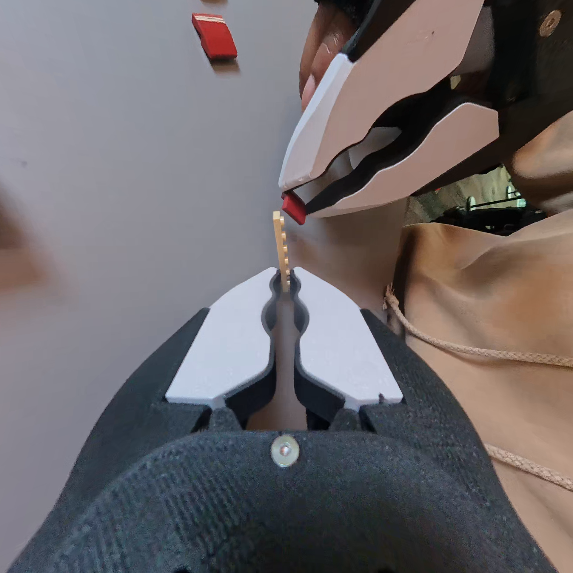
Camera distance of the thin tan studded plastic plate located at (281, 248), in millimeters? Around 126 millimeters.
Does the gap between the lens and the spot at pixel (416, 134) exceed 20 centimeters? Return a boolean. false
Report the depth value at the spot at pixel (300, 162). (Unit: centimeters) Maybe 11.0 centimeters.
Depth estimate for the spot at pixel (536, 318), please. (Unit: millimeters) Close to 171 millimeters.
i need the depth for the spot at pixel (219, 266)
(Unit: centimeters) That's 12.7 centimeters.
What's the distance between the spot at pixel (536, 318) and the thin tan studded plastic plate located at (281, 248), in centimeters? Around 19.1 centimeters, point to point.
